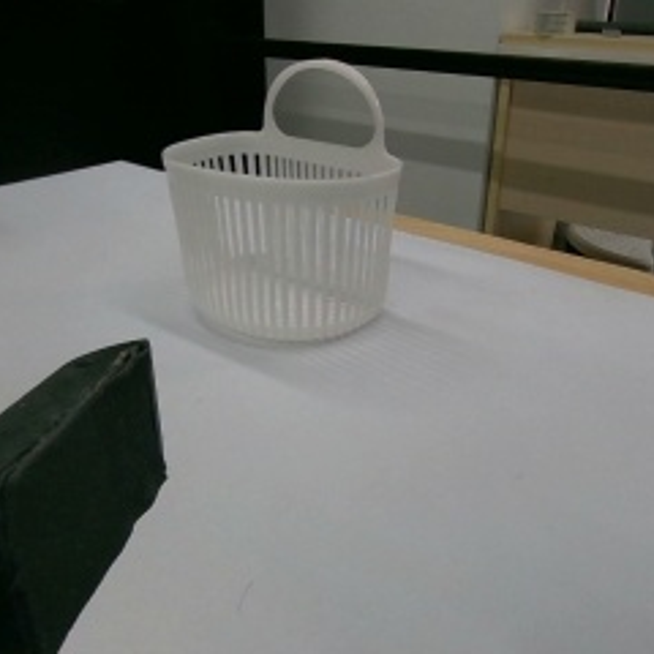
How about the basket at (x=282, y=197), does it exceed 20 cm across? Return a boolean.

False

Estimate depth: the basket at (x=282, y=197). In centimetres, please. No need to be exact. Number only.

29

